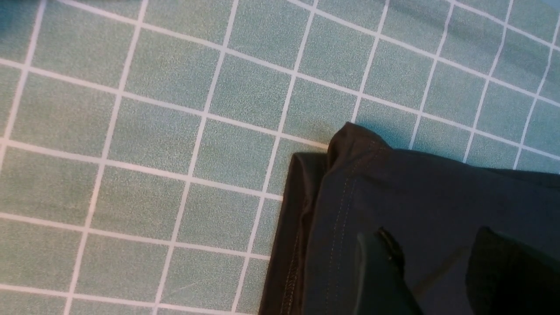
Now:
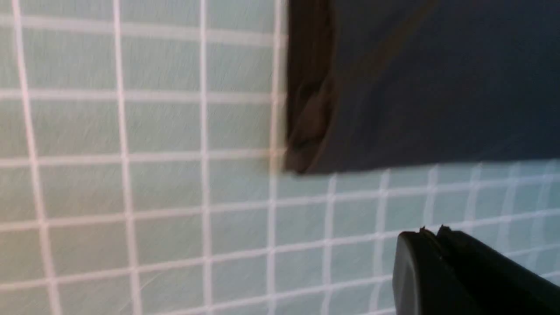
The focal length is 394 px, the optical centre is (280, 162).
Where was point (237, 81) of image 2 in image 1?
out of view
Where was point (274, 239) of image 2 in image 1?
out of view
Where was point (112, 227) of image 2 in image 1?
out of view
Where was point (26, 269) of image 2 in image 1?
out of view
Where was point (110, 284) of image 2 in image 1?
out of view
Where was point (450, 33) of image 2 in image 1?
out of view
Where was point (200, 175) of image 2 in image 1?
out of view
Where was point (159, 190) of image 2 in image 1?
out of view
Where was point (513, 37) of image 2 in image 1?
out of view
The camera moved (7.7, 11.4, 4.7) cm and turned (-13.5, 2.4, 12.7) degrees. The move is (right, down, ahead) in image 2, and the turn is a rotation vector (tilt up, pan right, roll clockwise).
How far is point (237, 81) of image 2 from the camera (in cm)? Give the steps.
Match in image 1: out of view, so can't triangulate
Depth ≈ 25.6 cm
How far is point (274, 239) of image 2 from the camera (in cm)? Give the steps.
Match in image 1: out of view, so can't triangulate
Depth ≈ 29.1 cm
